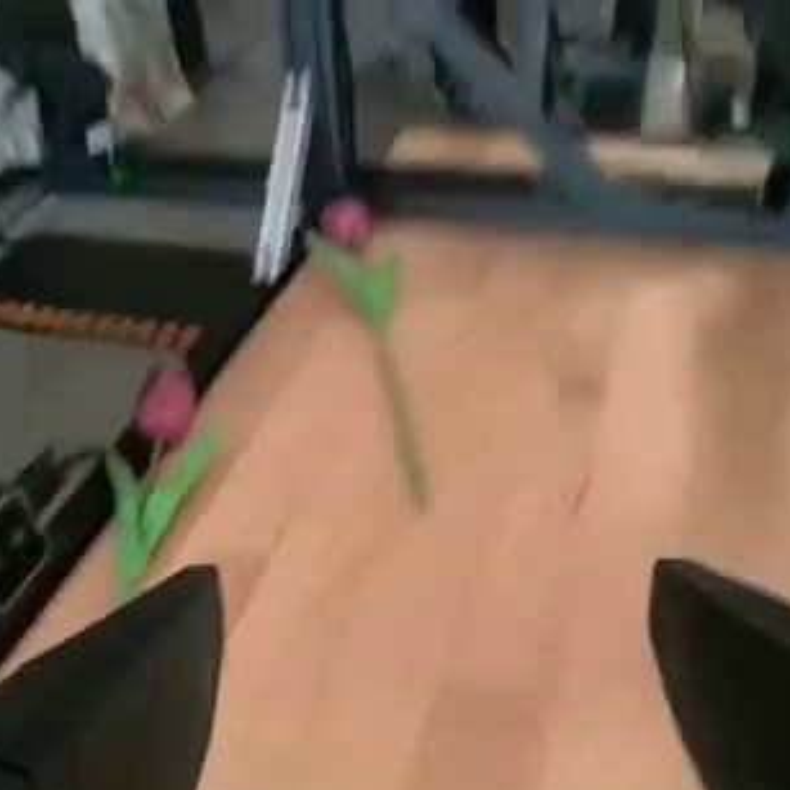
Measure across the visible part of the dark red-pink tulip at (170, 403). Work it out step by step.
True size ≈ 4.1 cm
Edges: (153, 439), (185, 375)
Size in pixels = √((185 − 153)² + (439 − 375)²) = 72 px
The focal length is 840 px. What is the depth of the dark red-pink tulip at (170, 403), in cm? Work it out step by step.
Depth = focal length × true size / size in pixels = 840 × 4.1 / 72 = 47.8 cm
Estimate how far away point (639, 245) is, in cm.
62.4
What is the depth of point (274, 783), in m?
0.321
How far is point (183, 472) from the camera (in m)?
0.459
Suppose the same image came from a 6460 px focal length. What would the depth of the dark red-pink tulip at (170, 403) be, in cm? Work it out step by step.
Depth = focal length × true size / size in pixels = 6460 × 4.1 / 72 = 367.9 cm
